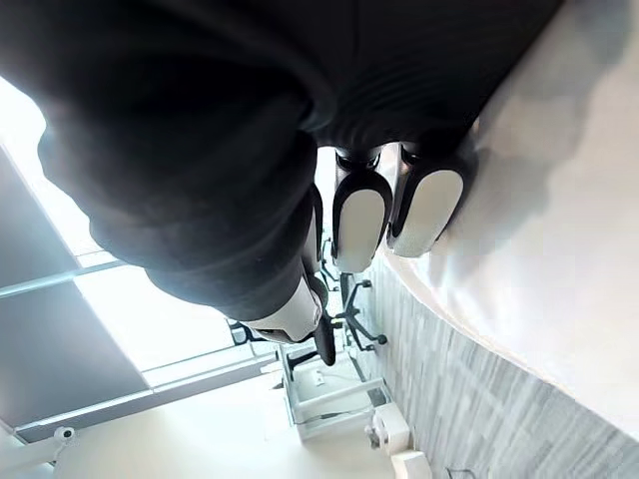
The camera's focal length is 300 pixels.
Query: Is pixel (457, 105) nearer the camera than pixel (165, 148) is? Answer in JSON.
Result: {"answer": false}
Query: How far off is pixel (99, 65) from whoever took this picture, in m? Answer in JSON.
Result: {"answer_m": 0.044}
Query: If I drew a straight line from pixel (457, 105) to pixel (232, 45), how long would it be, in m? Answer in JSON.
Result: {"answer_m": 0.055}
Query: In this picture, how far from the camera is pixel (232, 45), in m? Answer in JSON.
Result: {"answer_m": 0.047}
